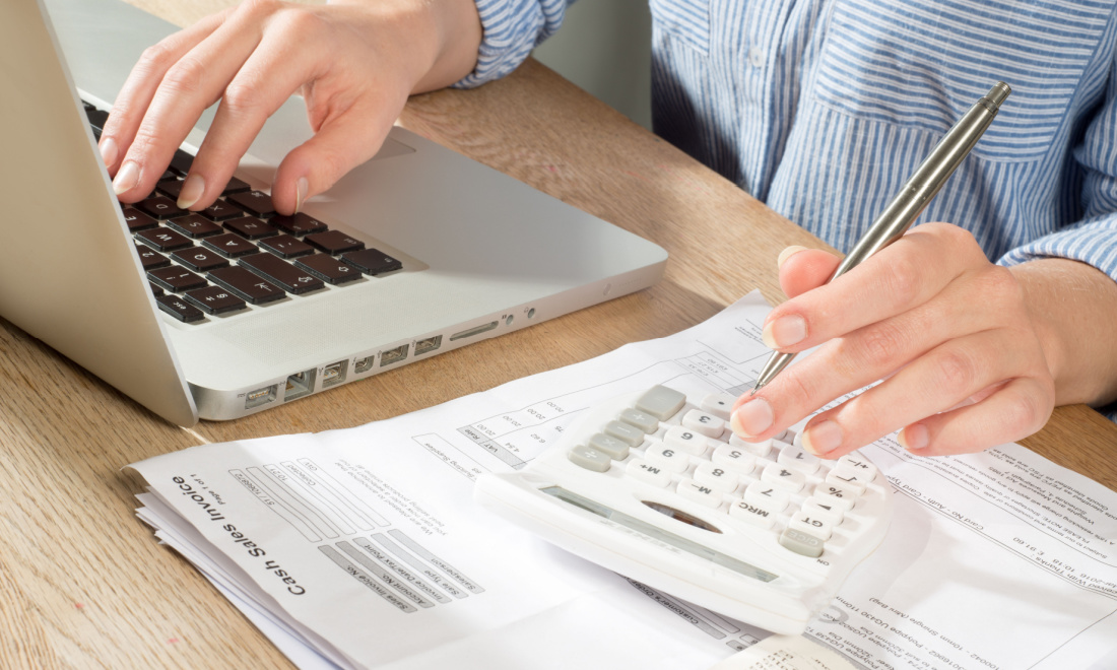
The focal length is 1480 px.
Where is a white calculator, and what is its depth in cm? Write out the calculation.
Location: (700, 507)
Endpoints: (481, 477), (877, 544)
Size in pixels = √((877 - 481)² + (544 - 477)²) = 402 px
True size ≈ 12.2 cm
Distance from the camera = focal length · true size / size in pixels = 1480 · 12.2 / 402 = 44.9 cm
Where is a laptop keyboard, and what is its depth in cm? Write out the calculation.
Location: (237, 248)
Endpoints: (127, 223), (400, 268)
Size in pixels = √((400 - 127)² + (268 - 223)²) = 277 px
True size ≈ 10.1 cm
Distance from the camera = focal length · true size / size in pixels = 1480 · 10.1 / 277 = 54.0 cm
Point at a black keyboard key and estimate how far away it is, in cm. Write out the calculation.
Location: (281, 274)
Endpoints: (242, 258), (324, 287)
Size in pixels = √((324 - 242)² + (287 - 258)²) = 87 px
True size ≈ 3.1 cm
Distance from the camera = focal length · true size / size in pixels = 1480 · 3.1 / 87 = 52.7 cm
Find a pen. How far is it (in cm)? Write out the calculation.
Location: (911, 198)
Endpoints: (749, 394), (1006, 84)
Size in pixels = √((1006 - 749)² + (394 - 84)²) = 403 px
True size ≈ 14.2 cm
Distance from the camera = focal length · true size / size in pixels = 1480 · 14.2 / 403 = 52.1 cm
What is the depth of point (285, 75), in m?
0.623
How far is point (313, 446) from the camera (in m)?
0.475
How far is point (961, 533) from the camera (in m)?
0.487
